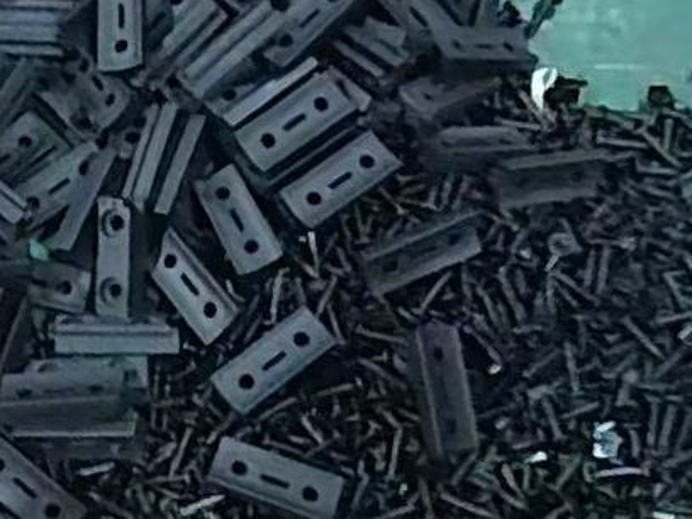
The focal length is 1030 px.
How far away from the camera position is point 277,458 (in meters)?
0.28

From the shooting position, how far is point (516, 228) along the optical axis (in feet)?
1.07

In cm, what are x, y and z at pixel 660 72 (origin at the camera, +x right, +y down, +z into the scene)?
(10.0, -6.2, 37.0)

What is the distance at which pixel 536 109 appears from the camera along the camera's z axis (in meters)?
0.34

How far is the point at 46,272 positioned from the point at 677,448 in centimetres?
18.9

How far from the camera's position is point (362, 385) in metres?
0.30

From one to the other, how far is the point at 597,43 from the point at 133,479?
214mm

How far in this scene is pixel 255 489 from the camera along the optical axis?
27.9 cm

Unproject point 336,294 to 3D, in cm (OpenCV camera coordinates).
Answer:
(-0.4, 1.0, 30.9)

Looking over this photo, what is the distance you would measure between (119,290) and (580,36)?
0.18 metres

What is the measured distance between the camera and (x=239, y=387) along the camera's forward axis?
0.29m

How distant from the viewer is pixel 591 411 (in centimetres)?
31.6

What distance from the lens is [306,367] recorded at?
11.64 inches

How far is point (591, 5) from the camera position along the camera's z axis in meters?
0.38

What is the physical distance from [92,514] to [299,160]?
0.384 ft

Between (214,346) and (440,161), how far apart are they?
0.09 m

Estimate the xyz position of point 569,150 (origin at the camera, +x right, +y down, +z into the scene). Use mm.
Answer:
(66, -33, 337)
